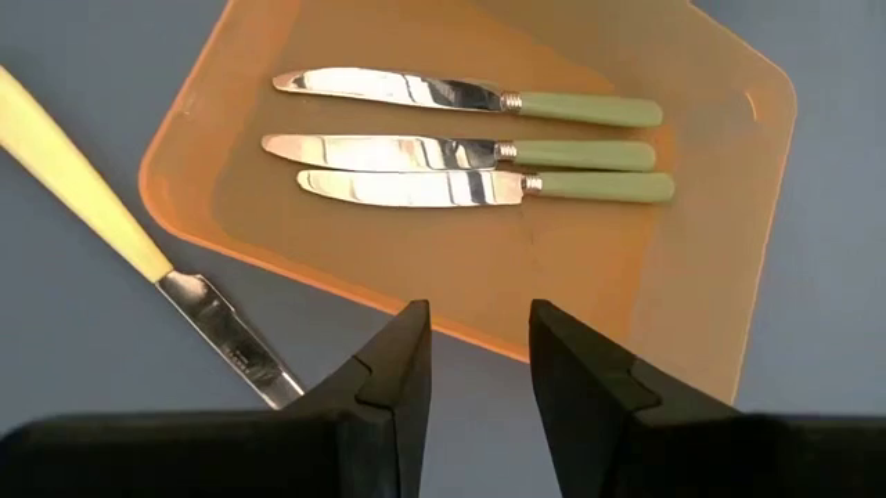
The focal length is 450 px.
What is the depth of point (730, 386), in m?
0.208
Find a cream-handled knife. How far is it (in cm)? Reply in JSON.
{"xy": [97, 180], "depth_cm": 18.3}
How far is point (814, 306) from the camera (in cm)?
31.7
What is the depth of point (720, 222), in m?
0.243
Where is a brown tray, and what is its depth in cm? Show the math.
Position in the image: (457, 263)
Endpoints: (183, 90), (773, 216)
Size in the image = √((773 - 183)² + (216 - 90)²) = 603 px
True size ≈ 28.7 cm
Distance = focal length × true size / size in the image = 450 × 28.7 / 603 = 21.4 cm
